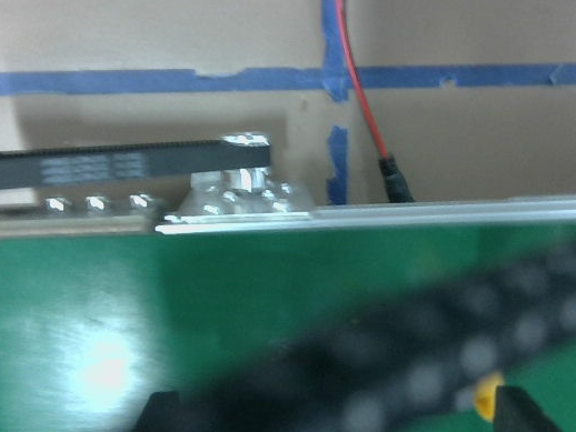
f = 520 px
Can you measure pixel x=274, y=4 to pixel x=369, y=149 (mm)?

In the real scene, pixel x=274, y=4 and pixel x=369, y=149 are separated by 78 millimetres, point to point.

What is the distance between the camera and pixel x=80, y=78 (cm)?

Seen from the camera, pixel x=80, y=78 lies at a depth of 22.9 centimetres.

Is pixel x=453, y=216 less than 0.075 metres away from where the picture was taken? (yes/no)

No

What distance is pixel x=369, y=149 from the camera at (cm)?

Pixel x=369, y=149 appears at a camera distance of 24.6 centimetres.

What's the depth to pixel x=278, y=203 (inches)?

From the lens, pixel x=278, y=203 is about 7.5 inches away.

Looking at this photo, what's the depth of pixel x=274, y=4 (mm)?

Measured from the camera, pixel x=274, y=4 is 227 millimetres away.

